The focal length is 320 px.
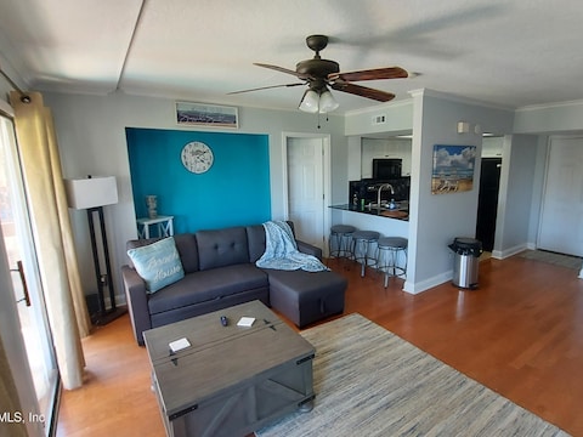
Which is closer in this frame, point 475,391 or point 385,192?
point 475,391

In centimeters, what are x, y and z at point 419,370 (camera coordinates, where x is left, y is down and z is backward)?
(-103, 122, -248)

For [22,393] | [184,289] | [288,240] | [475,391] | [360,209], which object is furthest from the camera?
[360,209]

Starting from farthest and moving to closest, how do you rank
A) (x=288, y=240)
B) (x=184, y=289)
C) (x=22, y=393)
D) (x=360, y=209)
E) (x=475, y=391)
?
(x=360, y=209) > (x=288, y=240) > (x=184, y=289) > (x=475, y=391) > (x=22, y=393)

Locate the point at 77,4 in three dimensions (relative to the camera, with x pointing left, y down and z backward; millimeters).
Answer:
(992, -1003, -1606)

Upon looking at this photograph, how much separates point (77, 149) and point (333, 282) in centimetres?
297

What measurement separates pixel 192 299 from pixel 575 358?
3.45 m

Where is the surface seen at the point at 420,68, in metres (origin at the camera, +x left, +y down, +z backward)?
(-1.09, -1.25, -2.60)

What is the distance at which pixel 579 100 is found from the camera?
12.5 ft

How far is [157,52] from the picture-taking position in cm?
234

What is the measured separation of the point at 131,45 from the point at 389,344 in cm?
305

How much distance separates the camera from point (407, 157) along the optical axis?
647 centimetres

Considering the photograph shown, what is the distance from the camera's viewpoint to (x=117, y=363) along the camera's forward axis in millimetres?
2827

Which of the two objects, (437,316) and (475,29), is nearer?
(475,29)

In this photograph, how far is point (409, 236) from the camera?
386 cm

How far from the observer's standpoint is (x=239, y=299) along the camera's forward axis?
347 centimetres

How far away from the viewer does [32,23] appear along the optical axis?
6.07ft

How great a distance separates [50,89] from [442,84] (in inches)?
152

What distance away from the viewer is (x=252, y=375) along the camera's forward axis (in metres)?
1.92

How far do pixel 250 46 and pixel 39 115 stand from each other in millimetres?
1606

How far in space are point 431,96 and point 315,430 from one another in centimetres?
341

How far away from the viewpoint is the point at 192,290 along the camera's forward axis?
10.6 ft
